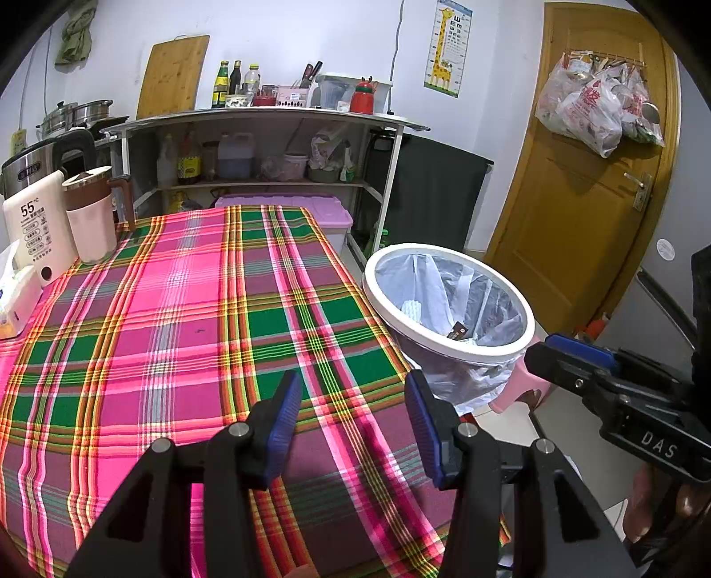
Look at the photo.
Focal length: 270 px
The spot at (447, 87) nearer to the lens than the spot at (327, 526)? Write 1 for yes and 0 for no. 0
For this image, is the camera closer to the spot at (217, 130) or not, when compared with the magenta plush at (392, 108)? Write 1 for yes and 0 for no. no magenta plush in view
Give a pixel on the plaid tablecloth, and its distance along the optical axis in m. (187, 320), 0.23 m
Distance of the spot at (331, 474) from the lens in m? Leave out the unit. 0.15
